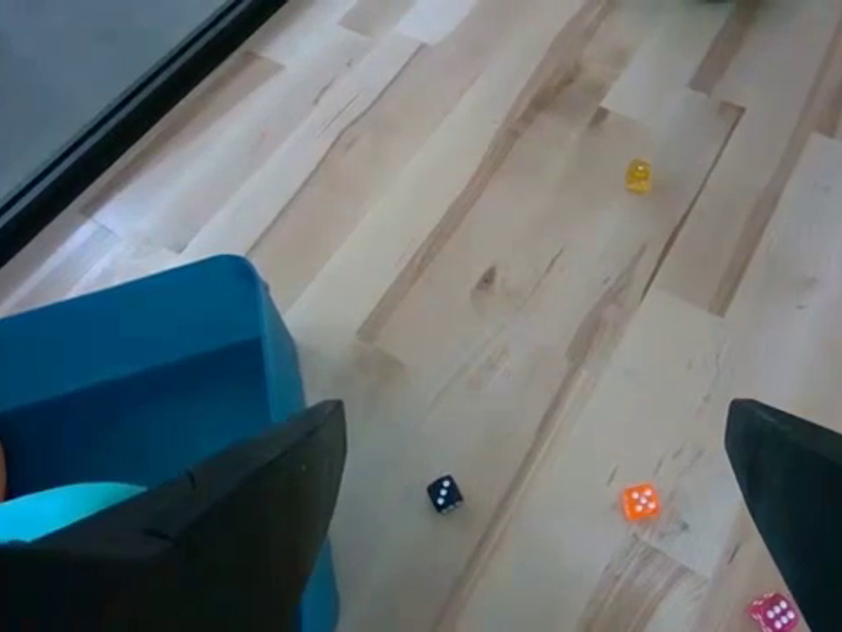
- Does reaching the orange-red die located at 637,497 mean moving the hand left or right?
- right
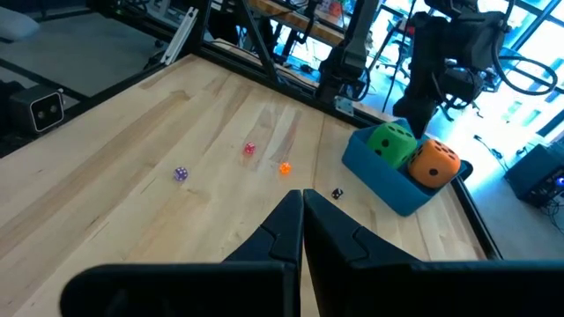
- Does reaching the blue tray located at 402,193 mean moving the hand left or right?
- right
